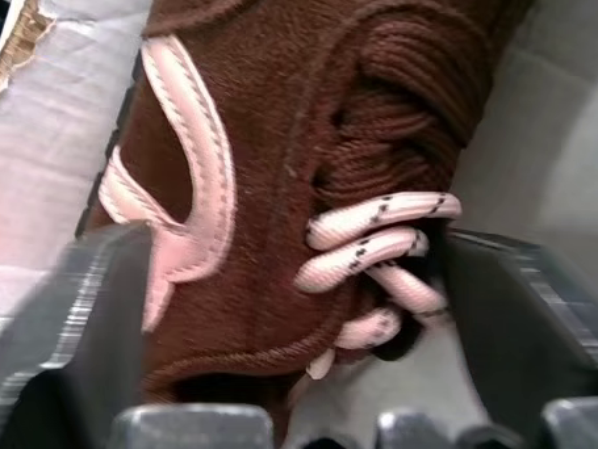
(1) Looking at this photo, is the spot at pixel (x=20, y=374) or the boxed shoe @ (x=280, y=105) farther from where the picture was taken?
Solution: boxed shoe @ (x=280, y=105)
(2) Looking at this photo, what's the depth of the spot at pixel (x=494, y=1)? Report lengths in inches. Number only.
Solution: 4
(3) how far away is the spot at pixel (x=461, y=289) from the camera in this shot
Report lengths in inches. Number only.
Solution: 4
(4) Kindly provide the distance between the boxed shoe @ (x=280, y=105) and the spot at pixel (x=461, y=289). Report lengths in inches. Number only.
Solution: 2
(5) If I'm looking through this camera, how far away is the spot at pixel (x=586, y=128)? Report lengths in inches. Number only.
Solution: 4
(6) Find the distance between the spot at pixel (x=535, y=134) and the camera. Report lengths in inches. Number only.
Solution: 4
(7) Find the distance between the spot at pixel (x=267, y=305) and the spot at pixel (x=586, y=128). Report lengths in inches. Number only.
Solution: 3
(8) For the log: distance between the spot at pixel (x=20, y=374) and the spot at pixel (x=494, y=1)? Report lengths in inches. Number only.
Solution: 4
